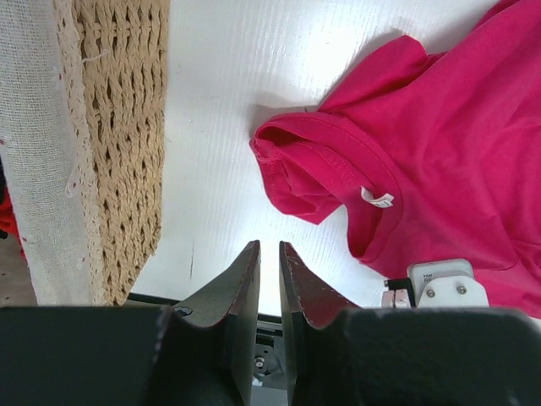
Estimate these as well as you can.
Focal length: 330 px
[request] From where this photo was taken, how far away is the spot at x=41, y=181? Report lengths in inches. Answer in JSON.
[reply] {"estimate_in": 5.2}
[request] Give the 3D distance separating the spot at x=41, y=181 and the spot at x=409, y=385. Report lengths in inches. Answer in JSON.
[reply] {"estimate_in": 5.9}
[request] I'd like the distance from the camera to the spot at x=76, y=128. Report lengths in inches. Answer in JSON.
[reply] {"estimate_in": 5.6}
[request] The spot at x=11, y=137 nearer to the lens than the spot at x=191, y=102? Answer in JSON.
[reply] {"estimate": true}
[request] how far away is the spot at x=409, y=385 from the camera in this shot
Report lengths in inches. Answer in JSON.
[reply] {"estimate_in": 1.1}
